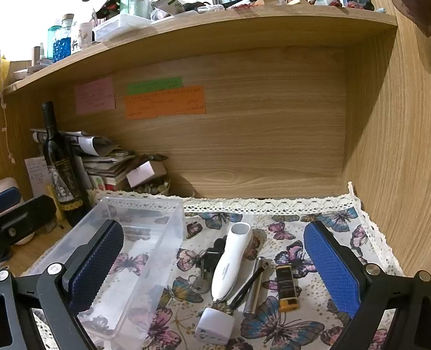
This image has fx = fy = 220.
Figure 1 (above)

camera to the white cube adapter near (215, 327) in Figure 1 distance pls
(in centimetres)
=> about 18.2 centimeters
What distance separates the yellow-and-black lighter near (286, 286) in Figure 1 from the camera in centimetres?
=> about 24.5 centimeters
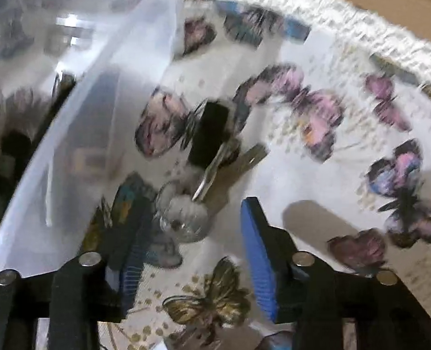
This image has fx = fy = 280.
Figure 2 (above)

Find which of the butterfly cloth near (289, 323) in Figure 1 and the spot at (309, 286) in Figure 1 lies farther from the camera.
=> the spot at (309, 286) in Figure 1
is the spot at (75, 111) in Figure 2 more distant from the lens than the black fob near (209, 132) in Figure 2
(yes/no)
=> no
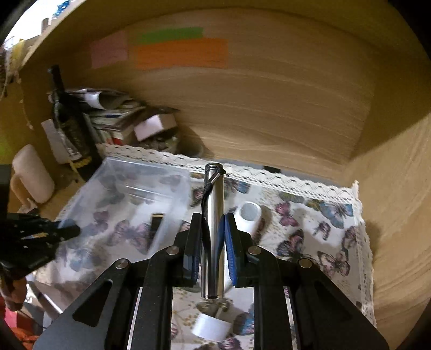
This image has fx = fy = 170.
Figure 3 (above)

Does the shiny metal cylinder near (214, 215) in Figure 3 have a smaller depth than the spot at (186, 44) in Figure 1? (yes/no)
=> yes
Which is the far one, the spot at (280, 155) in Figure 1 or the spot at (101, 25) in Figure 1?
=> the spot at (280, 155) in Figure 1
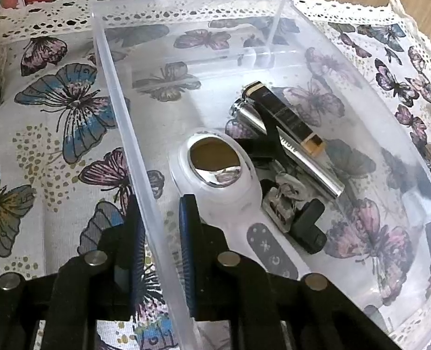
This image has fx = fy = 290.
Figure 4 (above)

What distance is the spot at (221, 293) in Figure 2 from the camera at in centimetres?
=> about 13.9 centimeters
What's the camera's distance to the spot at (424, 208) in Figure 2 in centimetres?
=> about 15.9 centimeters
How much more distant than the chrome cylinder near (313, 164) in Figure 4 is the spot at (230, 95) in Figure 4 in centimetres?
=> about 3.7 centimeters
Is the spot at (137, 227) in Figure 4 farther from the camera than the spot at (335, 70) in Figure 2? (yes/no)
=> no
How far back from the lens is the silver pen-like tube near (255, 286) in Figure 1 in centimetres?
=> about 25.3 centimeters
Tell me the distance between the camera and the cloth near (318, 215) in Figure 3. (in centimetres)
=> about 26.1 centimeters
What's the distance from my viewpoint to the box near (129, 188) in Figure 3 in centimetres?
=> about 30.4 centimeters
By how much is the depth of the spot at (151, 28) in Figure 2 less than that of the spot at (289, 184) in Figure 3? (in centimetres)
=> 16.7 centimeters
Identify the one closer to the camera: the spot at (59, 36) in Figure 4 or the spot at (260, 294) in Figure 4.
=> the spot at (260, 294) in Figure 4
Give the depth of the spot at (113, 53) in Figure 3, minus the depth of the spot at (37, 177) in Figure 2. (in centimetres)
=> 19.1 centimeters
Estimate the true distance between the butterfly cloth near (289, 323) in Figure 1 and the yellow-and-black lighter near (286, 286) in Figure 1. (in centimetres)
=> about 5.4 centimeters
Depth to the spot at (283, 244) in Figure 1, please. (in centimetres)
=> about 33.3 centimeters
